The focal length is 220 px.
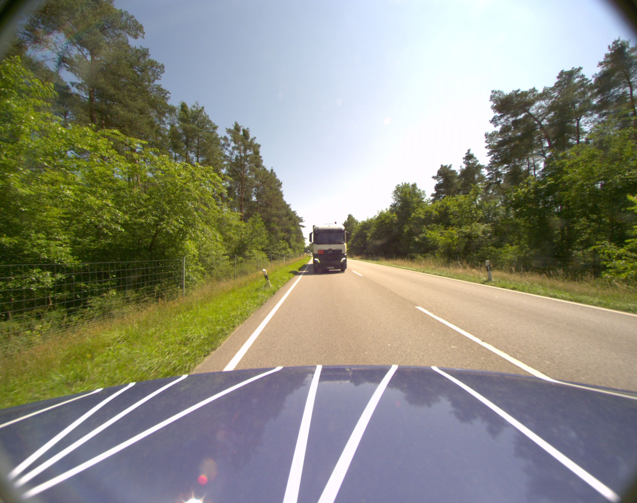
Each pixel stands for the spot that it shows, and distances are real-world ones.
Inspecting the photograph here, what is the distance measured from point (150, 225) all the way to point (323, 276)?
32.2 ft

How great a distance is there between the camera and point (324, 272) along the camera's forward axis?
708 inches

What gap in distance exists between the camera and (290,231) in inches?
2091

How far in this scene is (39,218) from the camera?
18.7 ft

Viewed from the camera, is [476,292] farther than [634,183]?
No

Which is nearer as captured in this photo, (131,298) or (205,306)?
(205,306)

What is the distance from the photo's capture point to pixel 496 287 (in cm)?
897

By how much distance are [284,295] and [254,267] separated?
1404 cm

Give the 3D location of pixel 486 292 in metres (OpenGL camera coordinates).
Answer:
(6.10, -1.40, -8.19)

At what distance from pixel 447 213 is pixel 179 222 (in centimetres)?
3393

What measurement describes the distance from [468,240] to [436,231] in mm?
4393

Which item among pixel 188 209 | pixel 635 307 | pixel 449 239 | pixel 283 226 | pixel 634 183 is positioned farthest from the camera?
pixel 283 226

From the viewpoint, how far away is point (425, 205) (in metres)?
37.2

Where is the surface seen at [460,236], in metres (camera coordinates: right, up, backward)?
(17.73, 2.18, -28.18)

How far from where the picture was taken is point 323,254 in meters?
17.0

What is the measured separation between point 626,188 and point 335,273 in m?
19.8

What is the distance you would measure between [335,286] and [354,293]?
6.58ft

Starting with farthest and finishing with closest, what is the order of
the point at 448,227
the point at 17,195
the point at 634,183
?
1. the point at 448,227
2. the point at 634,183
3. the point at 17,195

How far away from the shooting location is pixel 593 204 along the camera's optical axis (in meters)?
16.6

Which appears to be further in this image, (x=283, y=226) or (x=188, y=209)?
(x=283, y=226)

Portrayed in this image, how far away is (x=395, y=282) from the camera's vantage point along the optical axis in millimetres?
11378

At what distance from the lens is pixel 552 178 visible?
56.0ft

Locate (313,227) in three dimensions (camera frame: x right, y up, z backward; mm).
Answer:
(-519, 2064, -17430)
